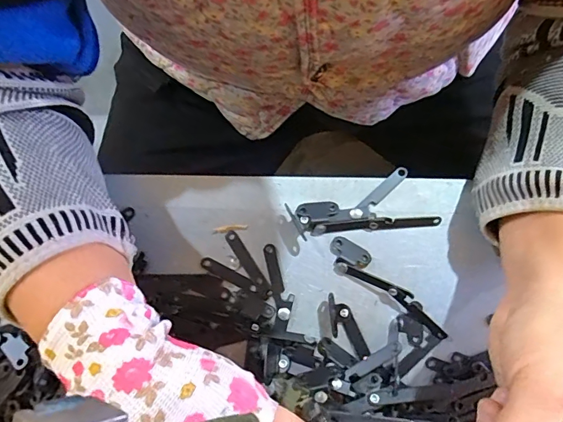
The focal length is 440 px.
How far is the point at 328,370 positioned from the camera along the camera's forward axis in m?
0.283

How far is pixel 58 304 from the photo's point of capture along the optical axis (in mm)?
208

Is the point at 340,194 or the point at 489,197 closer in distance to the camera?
the point at 489,197

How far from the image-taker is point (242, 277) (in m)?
0.308

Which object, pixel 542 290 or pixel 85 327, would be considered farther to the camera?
pixel 542 290

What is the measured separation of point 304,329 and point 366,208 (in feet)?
0.311

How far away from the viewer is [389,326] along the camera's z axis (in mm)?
301

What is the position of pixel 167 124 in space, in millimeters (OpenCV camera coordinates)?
(-121, -92, 466)

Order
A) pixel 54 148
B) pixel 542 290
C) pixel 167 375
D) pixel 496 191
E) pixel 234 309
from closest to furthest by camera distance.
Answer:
pixel 167 375
pixel 542 290
pixel 54 148
pixel 496 191
pixel 234 309

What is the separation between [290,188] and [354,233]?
0.185ft

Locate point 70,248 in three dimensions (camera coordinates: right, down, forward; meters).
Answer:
(-0.103, 0.019, 0.216)

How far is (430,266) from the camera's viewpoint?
1.008ft

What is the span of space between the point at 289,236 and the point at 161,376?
0.478 feet

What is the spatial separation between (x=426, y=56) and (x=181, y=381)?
27.6 centimetres

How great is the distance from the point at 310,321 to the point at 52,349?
0.527 ft

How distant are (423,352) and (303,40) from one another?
22.5 centimetres

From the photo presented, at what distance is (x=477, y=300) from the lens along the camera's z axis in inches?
11.96

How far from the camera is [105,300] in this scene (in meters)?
0.205

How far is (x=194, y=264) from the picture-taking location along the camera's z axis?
311 mm

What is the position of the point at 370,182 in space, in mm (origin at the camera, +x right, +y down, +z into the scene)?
(64, -21, 316)

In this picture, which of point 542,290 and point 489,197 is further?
point 489,197

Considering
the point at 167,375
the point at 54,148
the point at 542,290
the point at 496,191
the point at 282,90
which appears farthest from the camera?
the point at 282,90

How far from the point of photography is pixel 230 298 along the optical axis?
30.5 cm
